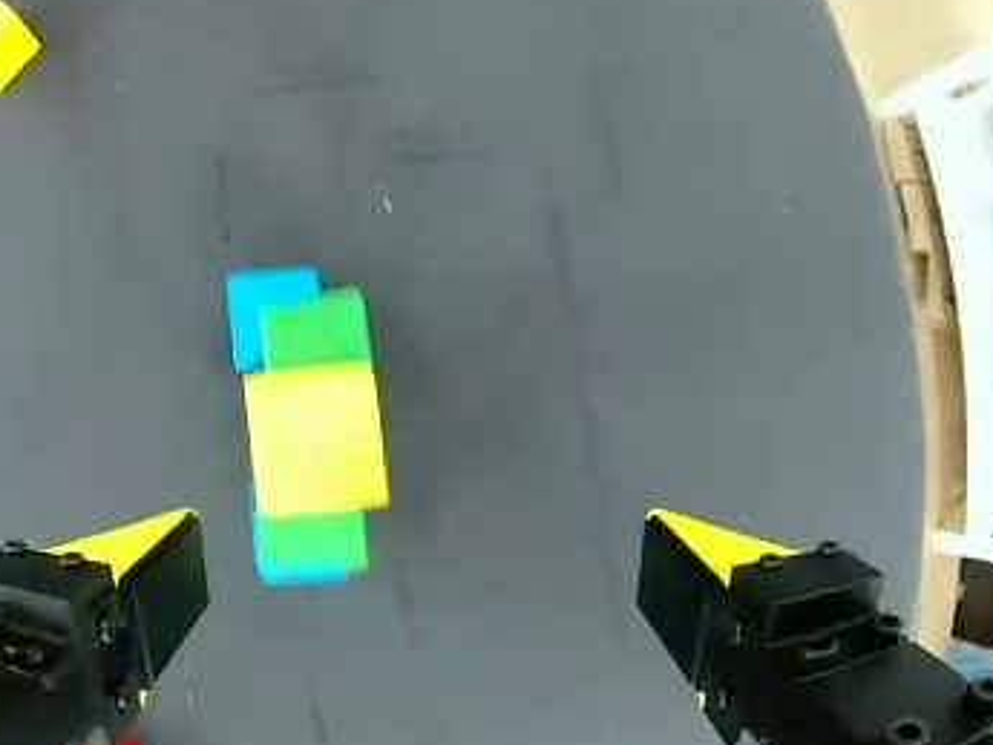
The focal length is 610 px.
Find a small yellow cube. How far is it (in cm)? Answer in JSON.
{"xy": [315, 415], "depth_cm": 13.3}
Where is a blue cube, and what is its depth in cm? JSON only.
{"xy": [274, 286], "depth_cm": 19.3}
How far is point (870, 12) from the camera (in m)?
1.230
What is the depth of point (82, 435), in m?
0.203
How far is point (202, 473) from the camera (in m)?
0.209
